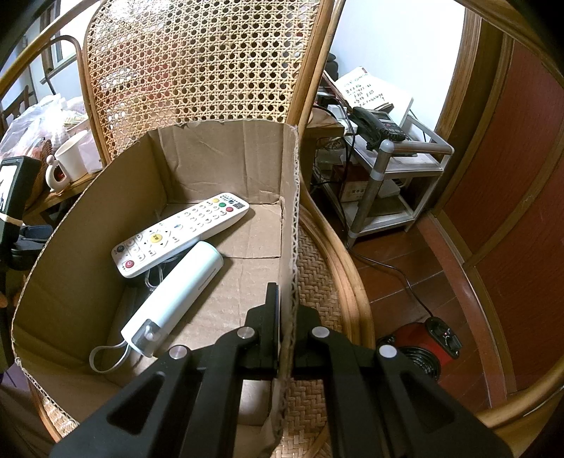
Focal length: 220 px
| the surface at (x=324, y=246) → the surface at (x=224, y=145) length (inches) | 5.8 |
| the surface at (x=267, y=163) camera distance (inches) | 8.3 |
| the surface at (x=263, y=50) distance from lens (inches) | 7.4 |
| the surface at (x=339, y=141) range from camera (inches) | 26.3 |
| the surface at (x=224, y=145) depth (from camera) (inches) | 7.9 |
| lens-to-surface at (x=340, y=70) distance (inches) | 39.2 |
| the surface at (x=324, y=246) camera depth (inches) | 8.8 |
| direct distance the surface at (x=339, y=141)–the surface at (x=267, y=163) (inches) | 22.0 |
